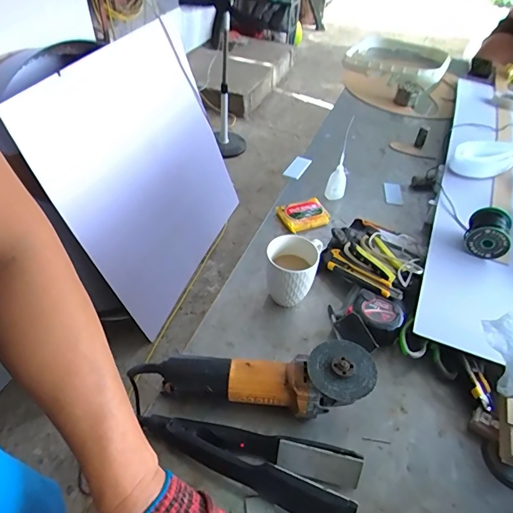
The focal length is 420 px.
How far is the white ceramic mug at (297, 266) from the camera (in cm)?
70.6
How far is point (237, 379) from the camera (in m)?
0.54
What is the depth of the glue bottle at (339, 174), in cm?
89.8
